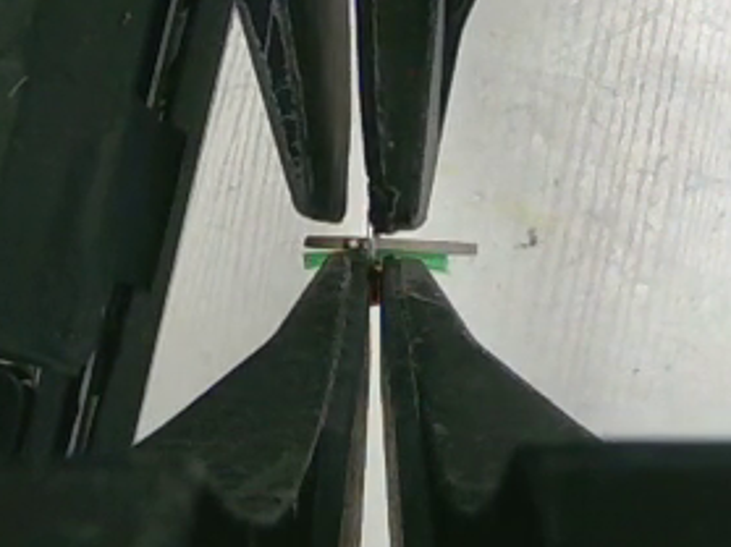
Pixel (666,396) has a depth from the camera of 31.3 centimetres.
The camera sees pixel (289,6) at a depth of 11.4 centimetres.
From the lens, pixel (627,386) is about 31.4 centimetres away.
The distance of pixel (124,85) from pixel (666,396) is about 19.5 centimetres.
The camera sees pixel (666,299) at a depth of 31.4 centimetres.
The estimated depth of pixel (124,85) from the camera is 33.0 centimetres.
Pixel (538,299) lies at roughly 31.7 centimetres from the camera.
